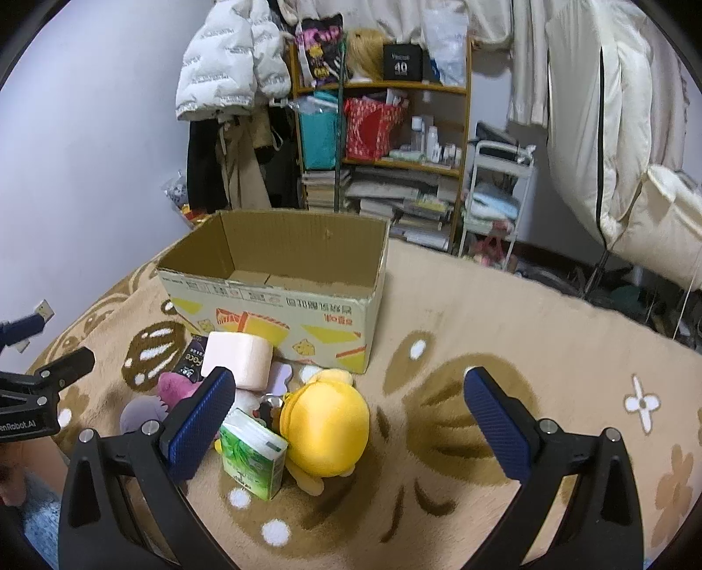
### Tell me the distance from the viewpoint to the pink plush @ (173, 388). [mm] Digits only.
218

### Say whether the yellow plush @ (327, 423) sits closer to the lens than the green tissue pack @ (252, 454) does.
no

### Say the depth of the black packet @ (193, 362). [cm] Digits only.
26.9

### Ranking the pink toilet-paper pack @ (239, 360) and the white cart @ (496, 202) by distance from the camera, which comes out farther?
white cart

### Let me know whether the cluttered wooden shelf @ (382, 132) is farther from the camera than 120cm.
no

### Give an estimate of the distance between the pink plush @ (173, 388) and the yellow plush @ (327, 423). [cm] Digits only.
16.0

